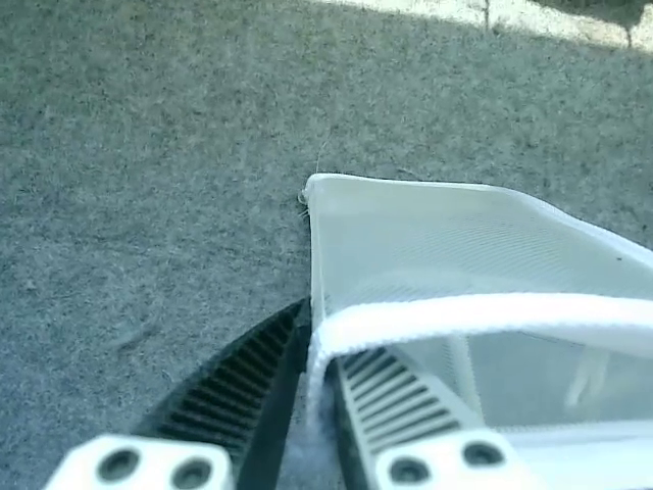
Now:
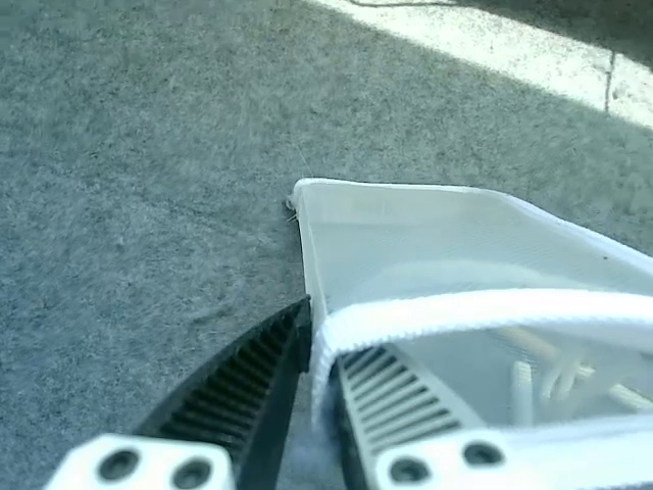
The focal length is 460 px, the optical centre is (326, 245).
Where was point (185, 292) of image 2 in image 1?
[105, 321]
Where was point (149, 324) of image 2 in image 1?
[77, 360]
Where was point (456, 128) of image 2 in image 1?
[345, 98]
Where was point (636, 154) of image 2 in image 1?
[528, 86]
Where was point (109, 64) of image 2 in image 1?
out of view
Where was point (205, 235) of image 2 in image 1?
[114, 260]
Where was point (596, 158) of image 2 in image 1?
[489, 99]
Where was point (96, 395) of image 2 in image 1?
[40, 441]
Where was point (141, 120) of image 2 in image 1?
[25, 158]
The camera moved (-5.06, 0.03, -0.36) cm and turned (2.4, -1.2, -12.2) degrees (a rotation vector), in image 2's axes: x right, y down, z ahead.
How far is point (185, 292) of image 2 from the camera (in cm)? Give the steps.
Match in image 1: (105, 321)
Lens distortion: small
With the camera's turn undone = (105, 321) rotated by (-2.4, 1.2, 12.2) degrees = (102, 293)
Disparity in x = 102 - 185 = -83 px
Pixels from centre = 102 - 326 = -224 px
Depth = (focal length × move right - pixels from centre × move ahead) / disparity = (460 × (-5.06) - (-224) × (-0.36)) / (-83) = (-2327.6 - 80.64) / (-83) = -2408.24 / (-83) = 29.0 cm
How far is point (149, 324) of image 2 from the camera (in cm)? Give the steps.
Match in image 1: (77, 360)
Lens distortion: small
With the camera's turn undone = (77, 360) rotated by (-2.4, 1.2, 12.2) degrees = (67, 325)
Disparity in x = 67 - 149 = -82 px
Pixels from centre = 67 - 326 = -259 px
Depth = (focal length × move right - pixels from centre × move ahead) / disparity = (460 × (-5.06) - (-259) × (-0.36)) / (-82) = (-2327.6 - 93.24) / (-82) = -2420.84 / (-82) = 29.5 cm
